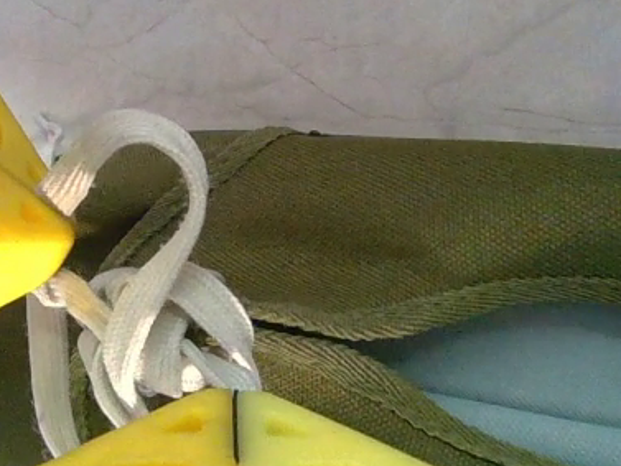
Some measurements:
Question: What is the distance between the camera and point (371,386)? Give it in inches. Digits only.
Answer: 5.2

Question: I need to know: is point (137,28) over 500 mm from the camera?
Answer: No.

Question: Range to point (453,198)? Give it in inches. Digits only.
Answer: 5.3

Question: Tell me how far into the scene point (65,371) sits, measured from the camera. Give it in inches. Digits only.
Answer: 5.5

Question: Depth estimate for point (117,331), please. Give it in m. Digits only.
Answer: 0.113

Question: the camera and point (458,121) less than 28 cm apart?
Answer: Yes.

